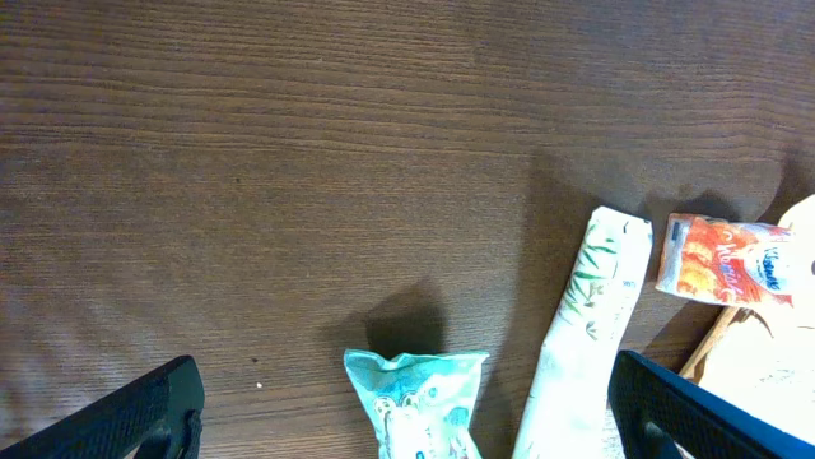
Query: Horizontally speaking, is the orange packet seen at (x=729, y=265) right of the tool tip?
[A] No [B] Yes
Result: [B] Yes
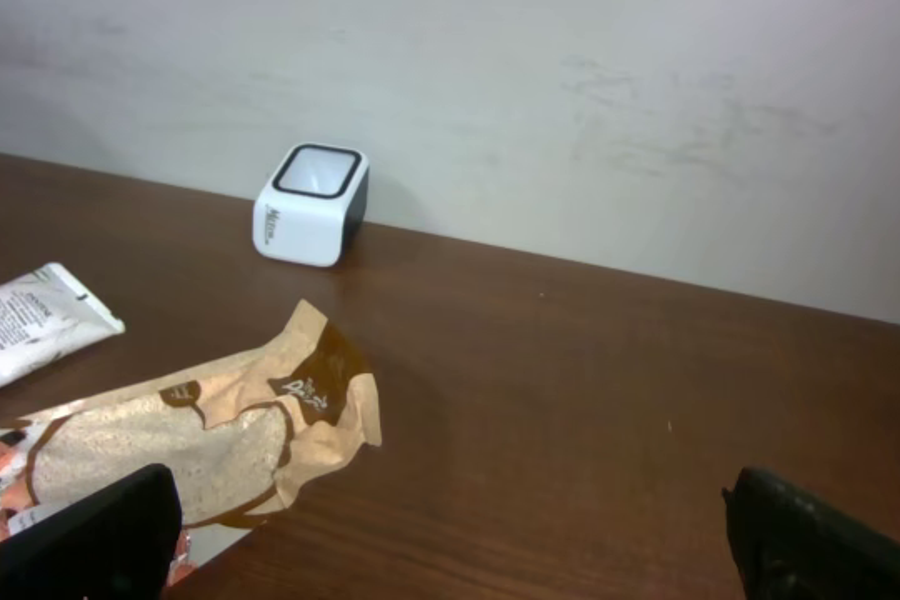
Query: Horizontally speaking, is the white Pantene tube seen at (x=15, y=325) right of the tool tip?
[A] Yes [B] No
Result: [B] No
